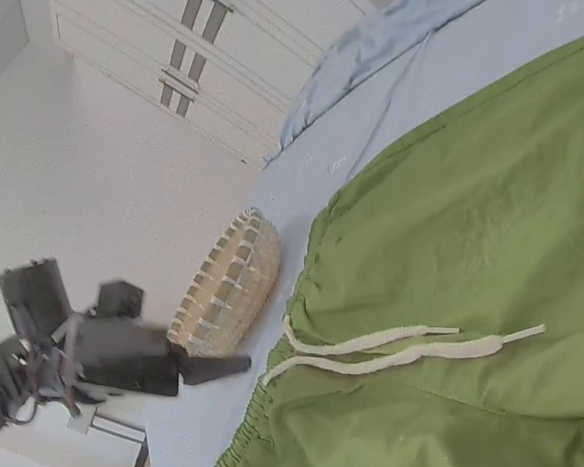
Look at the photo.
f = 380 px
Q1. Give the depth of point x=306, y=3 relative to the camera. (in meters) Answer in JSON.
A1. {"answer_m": 1.339}

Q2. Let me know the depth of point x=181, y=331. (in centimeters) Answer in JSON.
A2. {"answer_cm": 63.0}

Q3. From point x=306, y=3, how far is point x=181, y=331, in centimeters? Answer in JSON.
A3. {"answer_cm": 125.1}

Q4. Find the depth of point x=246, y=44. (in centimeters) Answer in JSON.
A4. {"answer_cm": 166.4}

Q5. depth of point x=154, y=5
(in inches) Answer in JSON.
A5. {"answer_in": 65.8}

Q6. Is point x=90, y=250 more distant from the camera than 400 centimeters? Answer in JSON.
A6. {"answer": false}

